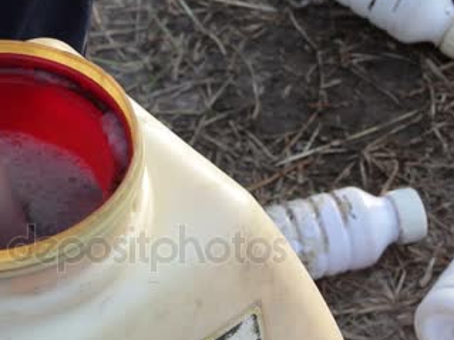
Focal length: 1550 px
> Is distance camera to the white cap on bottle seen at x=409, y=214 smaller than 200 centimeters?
Yep.
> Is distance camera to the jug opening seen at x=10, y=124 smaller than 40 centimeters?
Nope.
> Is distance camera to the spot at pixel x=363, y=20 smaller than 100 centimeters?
Nope.
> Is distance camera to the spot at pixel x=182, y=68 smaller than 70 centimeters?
Nope.
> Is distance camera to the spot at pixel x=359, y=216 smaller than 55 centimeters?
Nope.
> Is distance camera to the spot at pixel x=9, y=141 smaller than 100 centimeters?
Yep.
